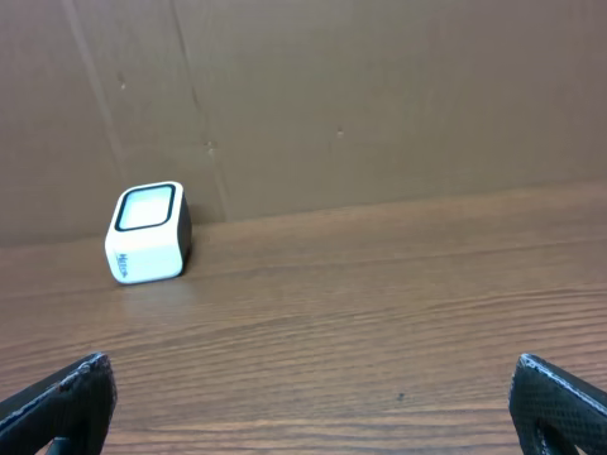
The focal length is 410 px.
what depth is the spot at x=288, y=258 at
[centimeters] Number only.
52
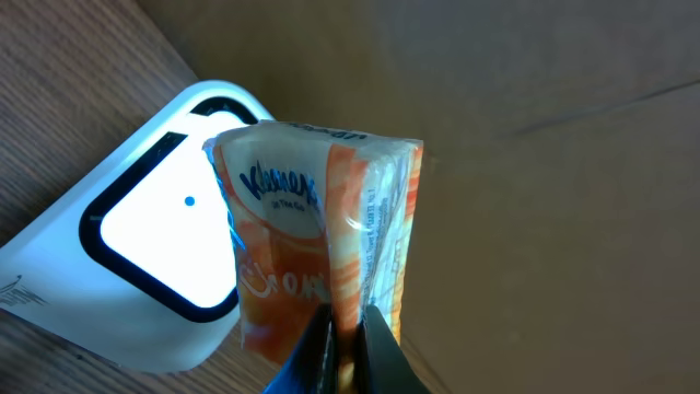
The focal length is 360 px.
what depth is the spot at x=235, y=21 at
[centimeters] Number only.
21
